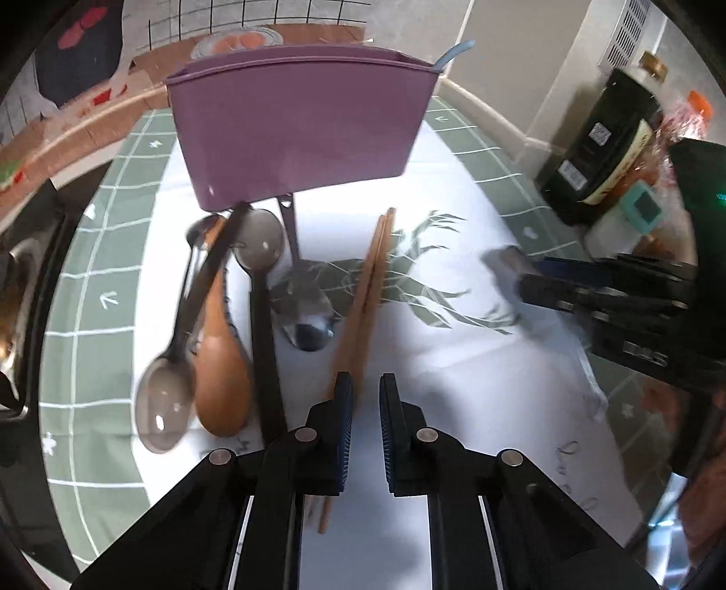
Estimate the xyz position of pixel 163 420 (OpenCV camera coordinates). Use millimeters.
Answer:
(-101, 57, 105)

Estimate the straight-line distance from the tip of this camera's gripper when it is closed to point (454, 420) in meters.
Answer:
0.056

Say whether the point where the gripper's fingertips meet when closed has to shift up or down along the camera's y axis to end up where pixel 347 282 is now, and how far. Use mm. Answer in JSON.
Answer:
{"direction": "up", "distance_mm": 50}

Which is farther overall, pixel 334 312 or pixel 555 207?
pixel 555 207

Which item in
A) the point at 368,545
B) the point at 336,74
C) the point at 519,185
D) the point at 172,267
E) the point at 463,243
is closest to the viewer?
the point at 368,545

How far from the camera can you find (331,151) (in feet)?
0.581

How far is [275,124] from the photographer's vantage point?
0.456 feet

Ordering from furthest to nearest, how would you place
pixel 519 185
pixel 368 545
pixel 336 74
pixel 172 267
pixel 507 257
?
pixel 519 185 → pixel 507 257 → pixel 172 267 → pixel 336 74 → pixel 368 545

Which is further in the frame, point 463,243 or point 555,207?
point 555,207

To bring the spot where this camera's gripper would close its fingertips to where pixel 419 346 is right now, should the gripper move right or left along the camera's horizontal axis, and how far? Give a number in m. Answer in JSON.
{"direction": "right", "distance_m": 0.032}

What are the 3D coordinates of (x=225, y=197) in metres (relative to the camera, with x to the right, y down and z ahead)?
(-0.098, -0.077, 0.170)

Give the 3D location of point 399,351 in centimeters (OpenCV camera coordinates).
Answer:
(1.9, 2.4, 15.1)

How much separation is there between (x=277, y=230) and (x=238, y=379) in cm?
10.2

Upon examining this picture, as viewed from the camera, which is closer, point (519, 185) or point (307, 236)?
point (307, 236)

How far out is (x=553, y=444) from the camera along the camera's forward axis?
0.443ft

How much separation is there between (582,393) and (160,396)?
27.1cm

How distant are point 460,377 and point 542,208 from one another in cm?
21.1

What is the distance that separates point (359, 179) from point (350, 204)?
0.030 metres

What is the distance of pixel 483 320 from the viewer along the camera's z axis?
17.1 cm

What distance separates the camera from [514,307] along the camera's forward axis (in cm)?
18.1

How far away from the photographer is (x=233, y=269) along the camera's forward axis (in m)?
0.158

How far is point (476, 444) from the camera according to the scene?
0.131 m

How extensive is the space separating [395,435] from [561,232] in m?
0.268

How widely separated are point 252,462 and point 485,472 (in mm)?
63

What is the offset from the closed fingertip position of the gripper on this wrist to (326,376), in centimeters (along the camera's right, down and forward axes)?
(-1.9, 0.0, 0.7)

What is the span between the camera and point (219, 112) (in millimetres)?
114

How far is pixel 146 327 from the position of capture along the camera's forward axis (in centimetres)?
12.8
